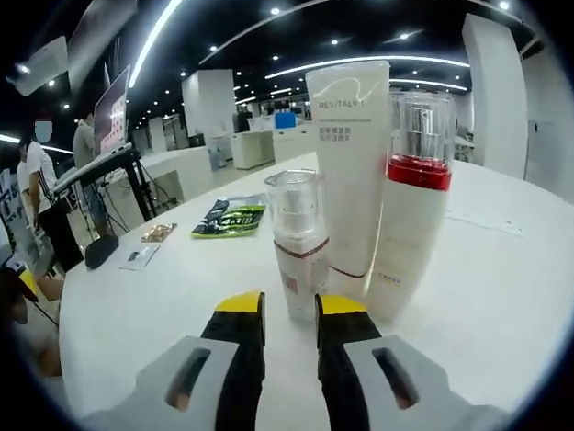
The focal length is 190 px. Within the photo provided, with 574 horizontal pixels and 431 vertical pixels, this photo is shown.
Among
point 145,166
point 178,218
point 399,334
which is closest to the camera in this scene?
point 399,334

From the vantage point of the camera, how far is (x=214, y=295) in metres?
0.18

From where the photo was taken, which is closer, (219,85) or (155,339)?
(155,339)

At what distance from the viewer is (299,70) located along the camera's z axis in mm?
4208

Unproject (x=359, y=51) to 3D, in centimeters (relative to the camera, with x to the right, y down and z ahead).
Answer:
(168.7, -383.9, 308.0)

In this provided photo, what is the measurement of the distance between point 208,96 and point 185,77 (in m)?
1.02

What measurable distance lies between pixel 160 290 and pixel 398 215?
0.25m

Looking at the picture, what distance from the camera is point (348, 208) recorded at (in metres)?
0.12

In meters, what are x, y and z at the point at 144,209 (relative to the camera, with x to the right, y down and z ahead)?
(-0.541, -0.016, 0.594)

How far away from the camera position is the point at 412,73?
349.4 cm

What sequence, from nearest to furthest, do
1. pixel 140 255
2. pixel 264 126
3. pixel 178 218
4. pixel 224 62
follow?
pixel 140 255 < pixel 178 218 < pixel 264 126 < pixel 224 62

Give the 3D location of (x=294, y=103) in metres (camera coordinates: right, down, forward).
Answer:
(0.195, -3.121, 4.777)

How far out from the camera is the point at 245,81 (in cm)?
446.5

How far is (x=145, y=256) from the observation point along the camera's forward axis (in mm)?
243

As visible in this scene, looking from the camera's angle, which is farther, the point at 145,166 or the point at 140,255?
the point at 145,166

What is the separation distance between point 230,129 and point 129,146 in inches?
161.24

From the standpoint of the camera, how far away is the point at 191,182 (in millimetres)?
1714

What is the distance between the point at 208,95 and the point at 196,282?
4724 millimetres

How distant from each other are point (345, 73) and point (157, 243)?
349 mm

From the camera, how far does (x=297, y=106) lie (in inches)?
189.13

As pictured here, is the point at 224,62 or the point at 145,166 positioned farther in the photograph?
the point at 224,62

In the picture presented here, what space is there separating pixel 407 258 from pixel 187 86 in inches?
205.01

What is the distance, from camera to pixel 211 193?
46.6 centimetres
